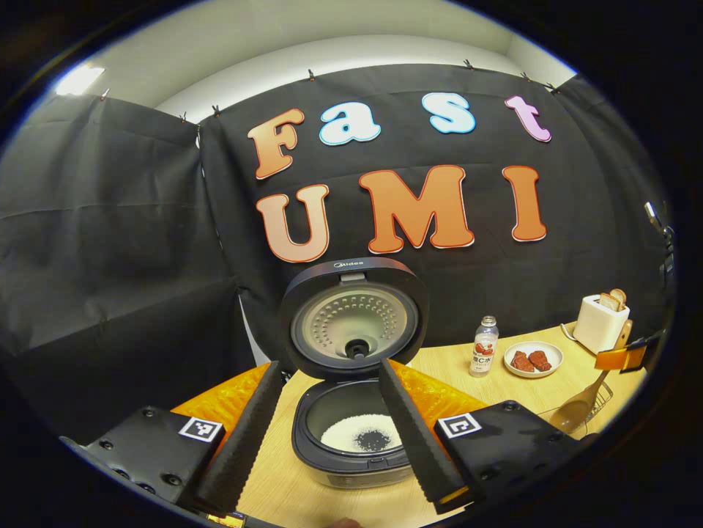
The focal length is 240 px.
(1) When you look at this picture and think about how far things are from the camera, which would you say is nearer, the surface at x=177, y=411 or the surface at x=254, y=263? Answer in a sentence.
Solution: Of the two, the surface at x=177, y=411 and the surface at x=254, y=263, the one nearest the camera is the surface at x=177, y=411.
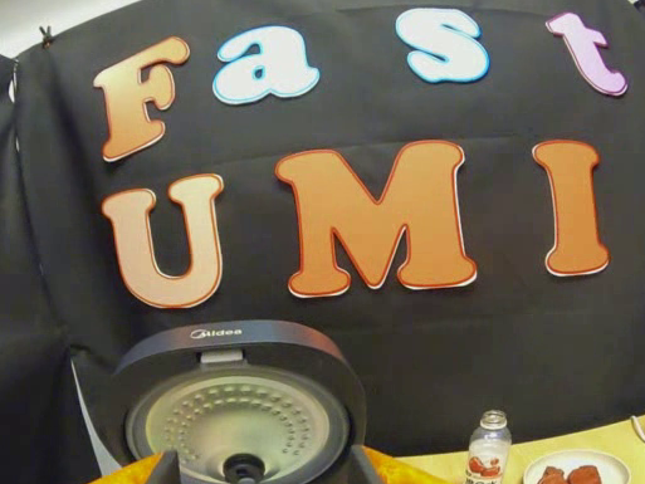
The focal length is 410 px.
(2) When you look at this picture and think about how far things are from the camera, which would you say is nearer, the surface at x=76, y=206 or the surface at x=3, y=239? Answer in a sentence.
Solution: Of the two, the surface at x=76, y=206 and the surface at x=3, y=239, the one nearest the camera is the surface at x=3, y=239.
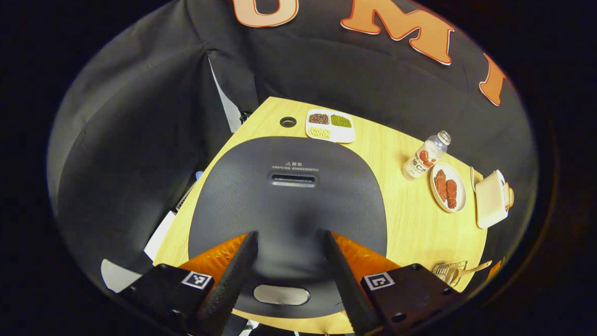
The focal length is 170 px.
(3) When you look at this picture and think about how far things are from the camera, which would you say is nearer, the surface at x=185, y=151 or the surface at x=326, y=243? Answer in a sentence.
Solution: Of the two, the surface at x=185, y=151 and the surface at x=326, y=243, the one nearest the camera is the surface at x=326, y=243.
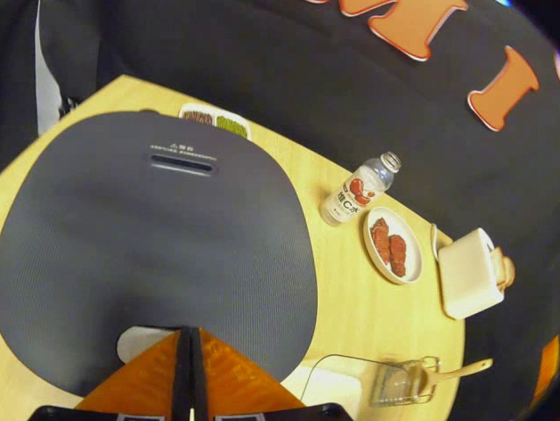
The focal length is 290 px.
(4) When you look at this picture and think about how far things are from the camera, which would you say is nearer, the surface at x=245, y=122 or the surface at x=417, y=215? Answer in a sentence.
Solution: Of the two, the surface at x=245, y=122 and the surface at x=417, y=215, the one nearest the camera is the surface at x=245, y=122.
